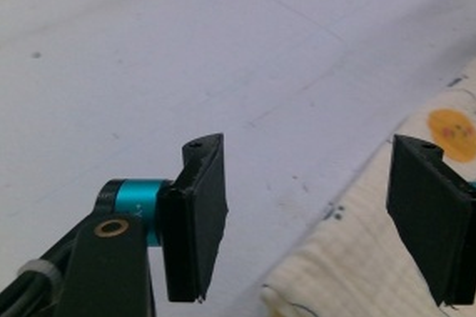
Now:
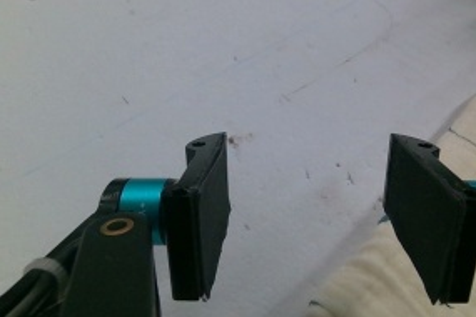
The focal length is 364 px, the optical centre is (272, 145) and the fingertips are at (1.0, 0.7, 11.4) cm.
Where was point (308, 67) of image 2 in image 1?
[271, 96]
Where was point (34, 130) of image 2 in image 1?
[42, 166]
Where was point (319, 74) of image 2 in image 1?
[281, 101]
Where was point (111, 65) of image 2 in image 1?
[103, 108]
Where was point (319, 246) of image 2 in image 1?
[278, 244]
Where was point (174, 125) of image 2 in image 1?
[157, 154]
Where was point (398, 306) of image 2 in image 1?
[331, 284]
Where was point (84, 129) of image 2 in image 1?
[83, 162]
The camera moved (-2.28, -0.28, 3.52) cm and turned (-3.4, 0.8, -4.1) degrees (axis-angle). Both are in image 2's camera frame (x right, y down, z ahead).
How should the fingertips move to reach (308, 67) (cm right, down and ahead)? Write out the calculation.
In image 1: (271, 96)
Lens distortion: small
Corrected for the turn = (271, 96) rotated by (3.4, -0.8, 4.1) degrees = (270, 74)
Disparity in x = 270 - 308 = -38 px
Pixels from centre = 270 - 272 = -2 px
Depth = (focal length * move right - pixels from centre * move ahead) / disparity = (364 * (-2.28) - (-2) * 3.52) / (-38) = (-829.92 - (-7.04)) / (-38) = -822.88 / (-38) = 21.7 cm
Right of the camera = (x - centre x) * depth / focal length = (308 - 272) * 21.7 / 364 = 2.1 cm
Down from the camera = (y - centre y) * depth / focal length = (67 - 145) * 21.7 / 364 = -4.6 cm
Offset = (right, down, depth) - fingertips = (2.1, -4.6, 21.7) - (1.0, 0.7, 11.4) = (1.1, -5.3, 10.3) cm
Would closing now pinch that exact spot? no
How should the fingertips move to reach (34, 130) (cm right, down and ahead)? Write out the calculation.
In image 1: (42, 166)
Lens distortion: small
Corrected for the turn = (42, 166) rotated by (3.4, -0.8, 4.1) degrees = (35, 128)
Disparity in y = 128 - 130 = -2 px, too small to triangulate
Estimated depth: about 16.3 cm
Right of the camera = (x - centre x) * depth / focal length = (34 - 272) * 16.3 / 364 = -10.7 cm
Down from the camera = (y - centre y) * depth / focal length = (130 - 145) * 16.3 / 364 = -0.7 cm
Offset = (right, down, depth) - fingertips = (-10.7, -0.7, 16.3) - (1.0, 0.7, 11.4) = (-11.7, -1.4, 4.9) cm
Would closing now pinch that exact spot? no
